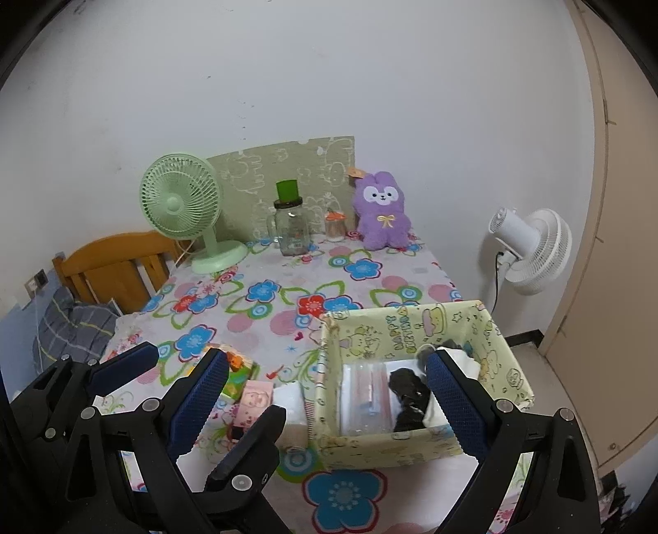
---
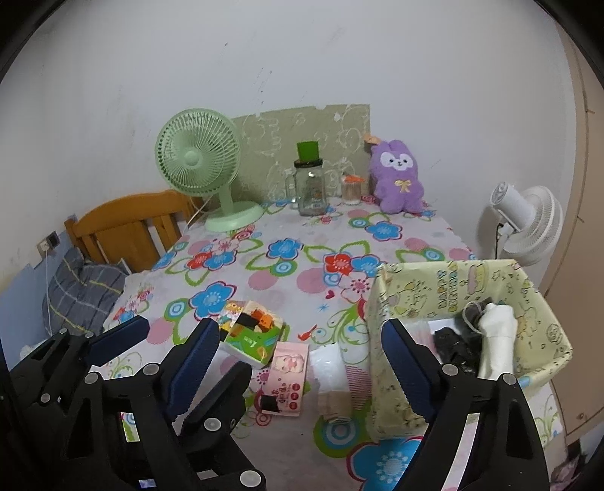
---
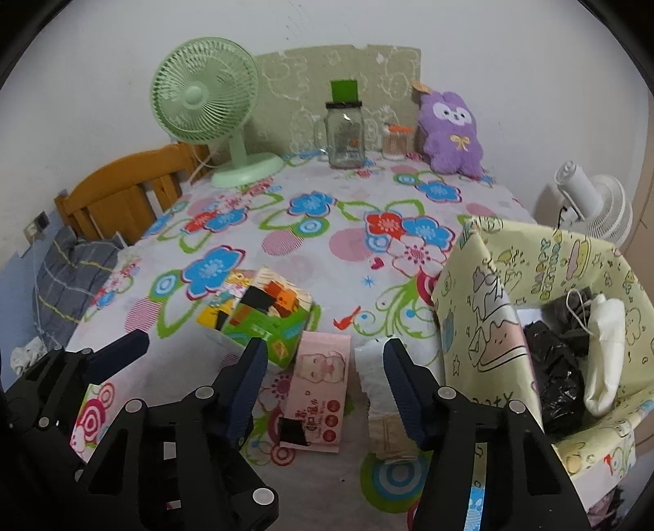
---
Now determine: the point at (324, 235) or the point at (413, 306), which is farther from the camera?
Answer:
the point at (324, 235)
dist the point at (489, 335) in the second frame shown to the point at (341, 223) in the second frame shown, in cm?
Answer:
~41.7 cm
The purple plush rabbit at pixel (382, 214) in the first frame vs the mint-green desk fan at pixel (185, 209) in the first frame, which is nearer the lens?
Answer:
the mint-green desk fan
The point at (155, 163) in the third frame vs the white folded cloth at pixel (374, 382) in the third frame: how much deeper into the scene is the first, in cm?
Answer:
~40.1 cm
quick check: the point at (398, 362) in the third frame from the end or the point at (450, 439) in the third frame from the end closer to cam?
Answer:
the point at (450, 439) in the third frame from the end
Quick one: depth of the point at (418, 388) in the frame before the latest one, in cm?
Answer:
~7.0 cm
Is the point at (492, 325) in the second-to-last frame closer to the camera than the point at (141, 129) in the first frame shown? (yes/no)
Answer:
yes
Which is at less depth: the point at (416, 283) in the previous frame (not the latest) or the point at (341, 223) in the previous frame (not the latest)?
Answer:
the point at (416, 283) in the previous frame (not the latest)
